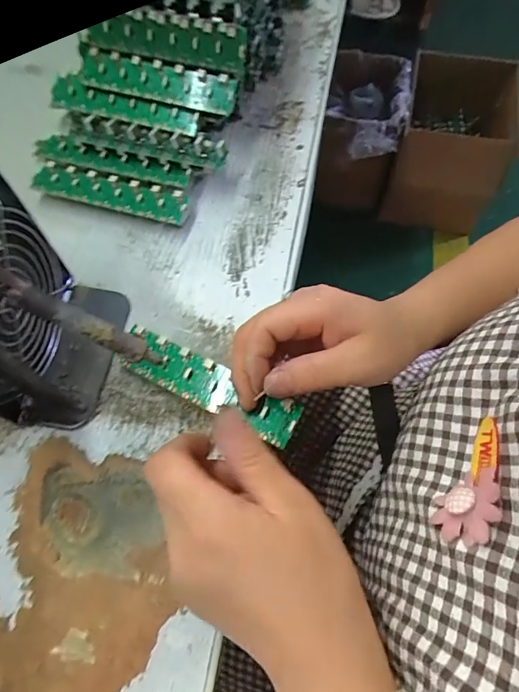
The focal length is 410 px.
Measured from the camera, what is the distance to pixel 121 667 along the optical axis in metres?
0.225

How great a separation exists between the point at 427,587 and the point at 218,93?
386 mm

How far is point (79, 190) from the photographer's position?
35.3 centimetres

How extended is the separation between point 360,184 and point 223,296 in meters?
0.918

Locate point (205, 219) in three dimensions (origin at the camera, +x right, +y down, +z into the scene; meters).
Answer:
(-0.047, -0.110, 0.359)

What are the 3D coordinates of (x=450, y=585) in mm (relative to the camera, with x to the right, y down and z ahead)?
(86, 108, 187)

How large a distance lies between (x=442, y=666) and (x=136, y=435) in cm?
20.6

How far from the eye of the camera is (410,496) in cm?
23.0

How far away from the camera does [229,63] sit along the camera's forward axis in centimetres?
34.3

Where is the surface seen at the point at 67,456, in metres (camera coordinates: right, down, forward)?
(-0.128, 0.074, 0.274)

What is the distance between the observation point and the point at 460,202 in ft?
3.862

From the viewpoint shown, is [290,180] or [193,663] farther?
[290,180]

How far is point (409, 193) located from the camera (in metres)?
1.103

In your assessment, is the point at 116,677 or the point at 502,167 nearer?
the point at 116,677

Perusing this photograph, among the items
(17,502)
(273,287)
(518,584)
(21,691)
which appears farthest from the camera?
(273,287)

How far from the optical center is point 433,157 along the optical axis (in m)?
1.021

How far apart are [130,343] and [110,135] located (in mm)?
242

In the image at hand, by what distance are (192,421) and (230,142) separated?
265 mm

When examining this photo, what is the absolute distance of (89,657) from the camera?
228 mm

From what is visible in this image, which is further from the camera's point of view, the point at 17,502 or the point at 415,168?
the point at 415,168

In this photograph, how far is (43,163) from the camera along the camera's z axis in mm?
360

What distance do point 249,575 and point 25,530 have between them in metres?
0.165

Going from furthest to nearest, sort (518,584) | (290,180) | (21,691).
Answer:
(290,180) > (21,691) > (518,584)
